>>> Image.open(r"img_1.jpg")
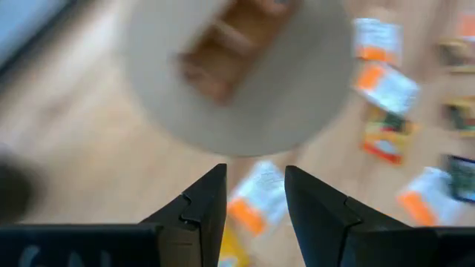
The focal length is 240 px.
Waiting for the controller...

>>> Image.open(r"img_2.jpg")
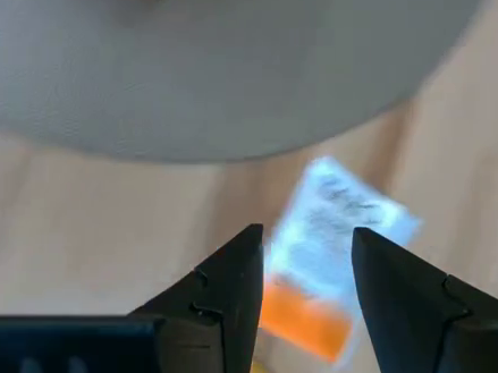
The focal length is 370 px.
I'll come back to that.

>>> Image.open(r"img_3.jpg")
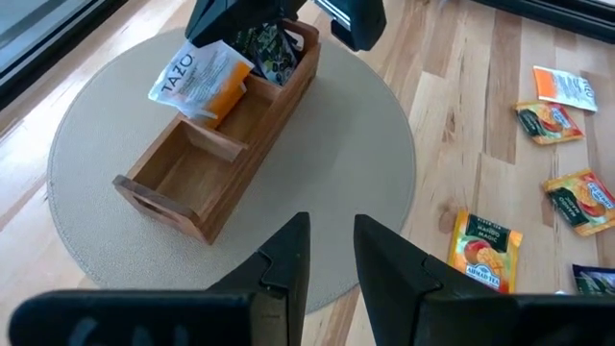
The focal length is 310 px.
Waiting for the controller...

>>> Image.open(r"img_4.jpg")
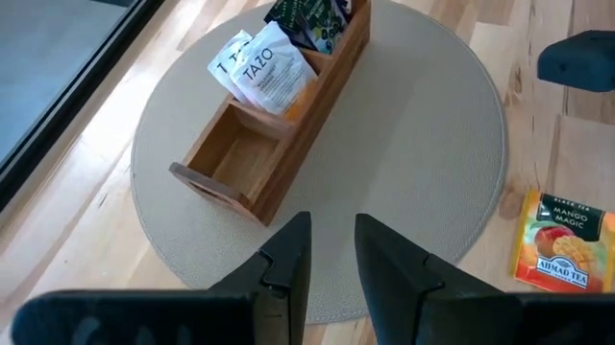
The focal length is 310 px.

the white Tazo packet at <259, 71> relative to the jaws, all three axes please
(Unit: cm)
5.4 cm to the left; 4.9 cm up; 18.6 cm forward
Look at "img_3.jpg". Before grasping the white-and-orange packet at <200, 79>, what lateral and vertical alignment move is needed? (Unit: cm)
10.3 cm to the left; 4.3 cm up
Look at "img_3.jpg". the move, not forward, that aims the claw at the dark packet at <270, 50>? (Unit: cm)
5.2 cm to the left; 6.8 cm up
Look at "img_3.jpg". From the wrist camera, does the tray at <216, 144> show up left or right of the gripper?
left
